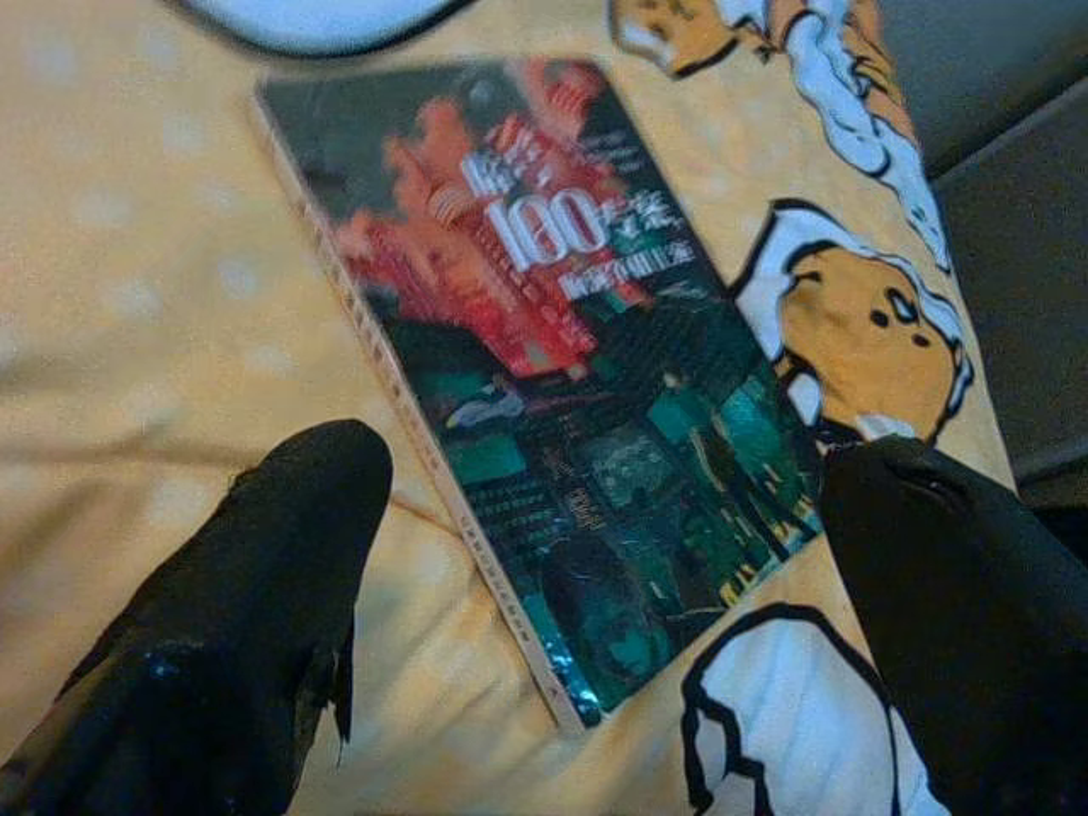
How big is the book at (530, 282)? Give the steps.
True span ≈ 20.2 cm
Edges: (420, 68), (708, 626)
Span in the image = √((708 − 420)² + (626 − 68)²) = 628 px
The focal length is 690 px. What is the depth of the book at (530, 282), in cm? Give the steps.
Depth = focal length × true span / span in the image = 690 × 20.2 / 628 = 22.2 cm
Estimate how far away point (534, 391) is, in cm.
20.7
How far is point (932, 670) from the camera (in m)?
0.076
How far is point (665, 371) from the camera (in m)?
0.237
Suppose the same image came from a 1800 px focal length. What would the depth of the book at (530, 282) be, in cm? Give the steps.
Depth = focal length × true span / span in the image = 1800 × 20.2 / 628 = 57.9 cm
